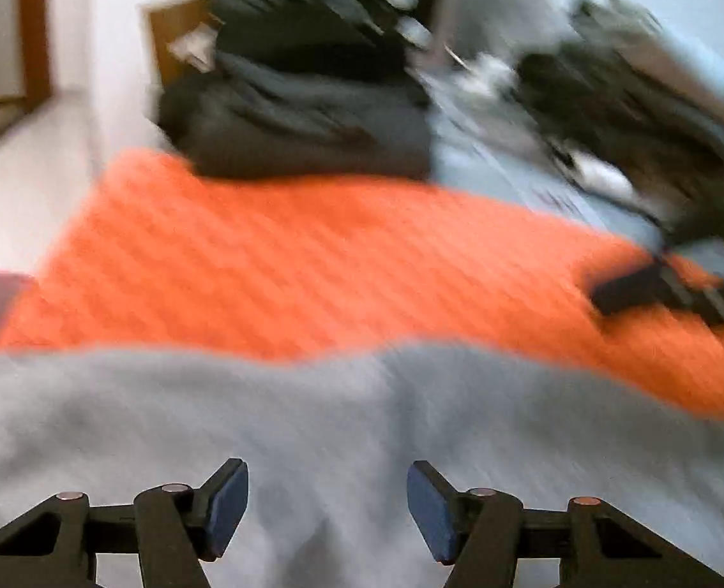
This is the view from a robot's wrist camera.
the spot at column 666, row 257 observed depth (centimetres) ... 21.1
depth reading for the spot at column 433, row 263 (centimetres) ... 34.1
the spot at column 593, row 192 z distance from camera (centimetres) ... 54.9
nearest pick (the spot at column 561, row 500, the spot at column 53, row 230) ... spot at column 561, row 500
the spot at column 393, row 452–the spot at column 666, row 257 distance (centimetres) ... 16.9
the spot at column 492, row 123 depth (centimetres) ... 68.0
